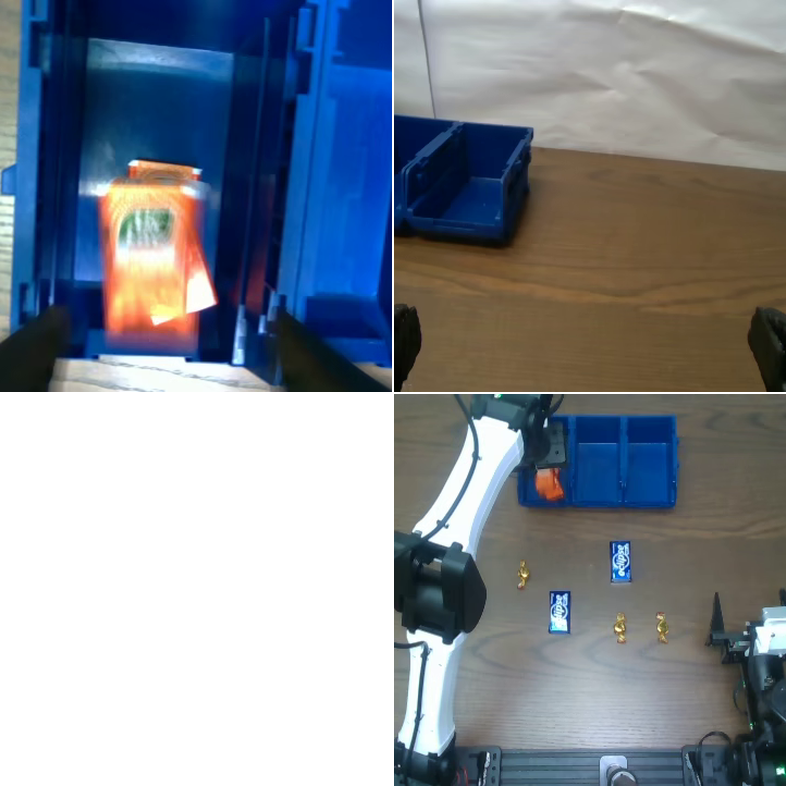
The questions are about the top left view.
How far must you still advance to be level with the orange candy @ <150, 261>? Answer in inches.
2.0 in in the pointing direction.
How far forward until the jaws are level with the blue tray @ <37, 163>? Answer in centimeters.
Estimated 2.9 cm.
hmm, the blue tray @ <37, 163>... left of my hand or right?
Confirmed: left.
